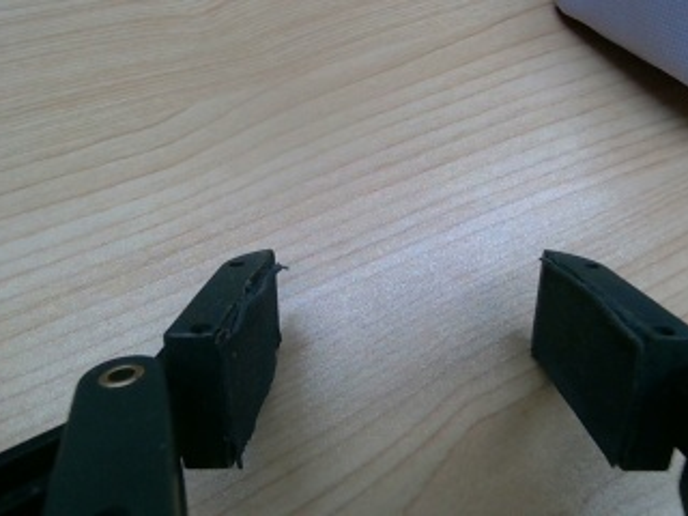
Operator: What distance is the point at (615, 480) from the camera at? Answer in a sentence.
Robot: The point at (615, 480) has a depth from the camera of 94 mm.
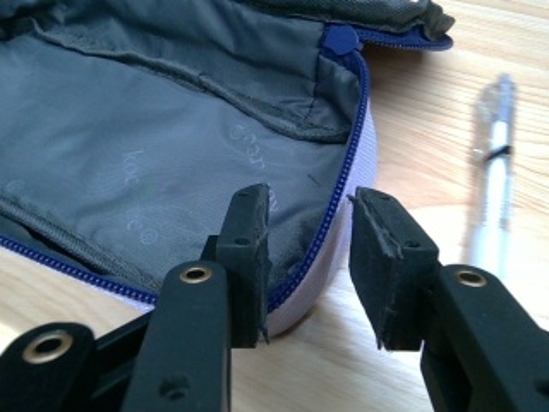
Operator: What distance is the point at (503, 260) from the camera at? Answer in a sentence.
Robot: The point at (503, 260) has a depth from the camera of 129 mm.
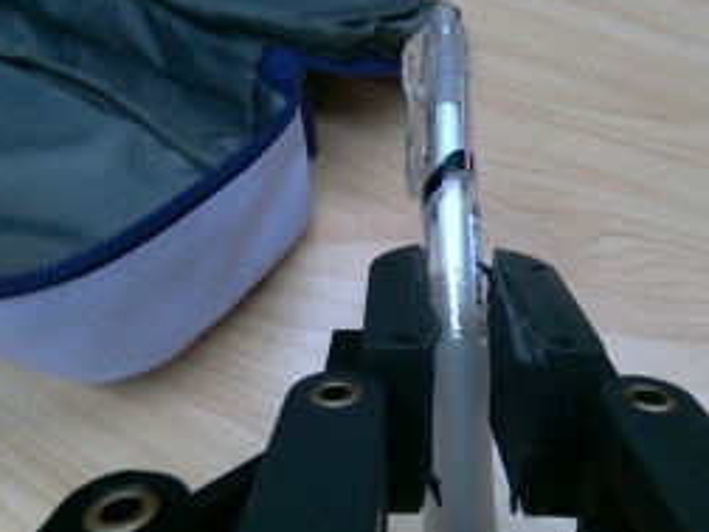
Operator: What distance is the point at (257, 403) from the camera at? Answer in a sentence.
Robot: The point at (257, 403) has a depth from the camera of 169 mm.
